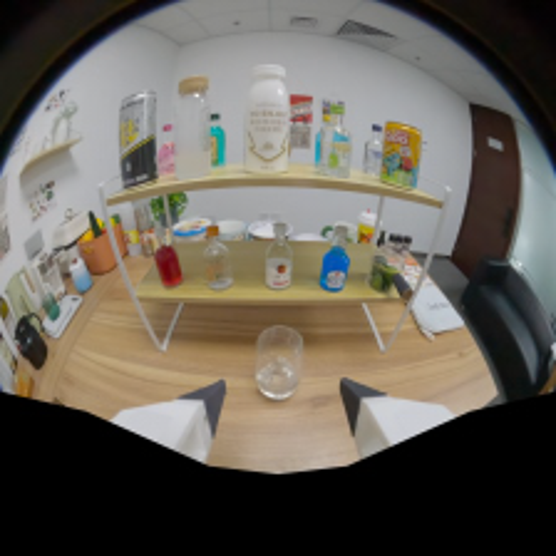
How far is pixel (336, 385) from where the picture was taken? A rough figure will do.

Looks like 0.4 m.

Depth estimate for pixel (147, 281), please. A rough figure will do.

Roughly 0.3 m from the viewpoint.

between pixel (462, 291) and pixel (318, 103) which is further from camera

Pixel (462, 291) is the more distant one.

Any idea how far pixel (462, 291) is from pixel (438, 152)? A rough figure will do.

Just about 1.6 m.

